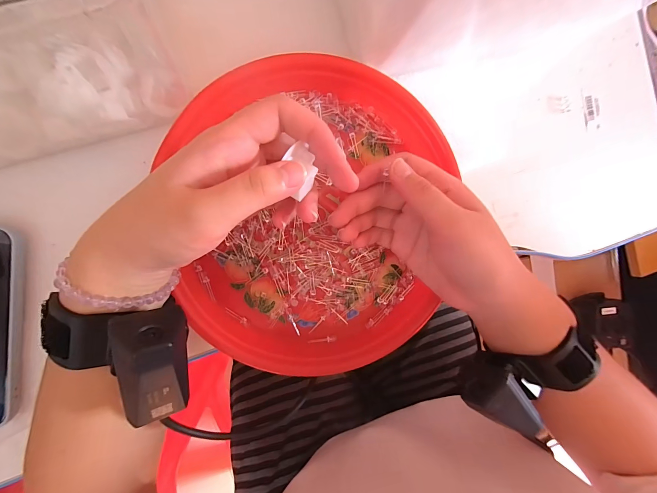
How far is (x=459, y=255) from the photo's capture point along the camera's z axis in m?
0.177

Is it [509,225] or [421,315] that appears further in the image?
[509,225]

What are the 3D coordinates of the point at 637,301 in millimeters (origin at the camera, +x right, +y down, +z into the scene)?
(662, 119, 632)

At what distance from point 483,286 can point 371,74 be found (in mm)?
169

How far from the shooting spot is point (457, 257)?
0.178 meters

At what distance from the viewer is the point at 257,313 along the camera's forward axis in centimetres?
24.6

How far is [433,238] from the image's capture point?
0.183m

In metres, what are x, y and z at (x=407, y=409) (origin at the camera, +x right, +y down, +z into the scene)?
(0.087, 0.180, 0.322)

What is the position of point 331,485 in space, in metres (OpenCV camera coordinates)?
(0.003, 0.200, 0.245)

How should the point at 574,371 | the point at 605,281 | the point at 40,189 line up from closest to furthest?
the point at 574,371 → the point at 40,189 → the point at 605,281

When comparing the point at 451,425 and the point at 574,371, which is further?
the point at 451,425

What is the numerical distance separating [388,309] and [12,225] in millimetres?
295

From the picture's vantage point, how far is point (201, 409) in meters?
0.639

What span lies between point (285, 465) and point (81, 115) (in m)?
0.369

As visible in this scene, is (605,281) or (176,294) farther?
(605,281)

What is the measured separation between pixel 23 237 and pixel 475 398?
341 mm

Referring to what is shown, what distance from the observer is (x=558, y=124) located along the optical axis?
0.294 metres

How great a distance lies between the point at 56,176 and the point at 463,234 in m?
0.292

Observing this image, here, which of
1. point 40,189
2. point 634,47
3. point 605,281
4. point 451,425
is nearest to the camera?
point 40,189

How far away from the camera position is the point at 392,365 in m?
0.376

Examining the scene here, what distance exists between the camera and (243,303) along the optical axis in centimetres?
24.4

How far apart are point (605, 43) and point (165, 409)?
495mm

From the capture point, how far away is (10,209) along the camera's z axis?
0.688ft
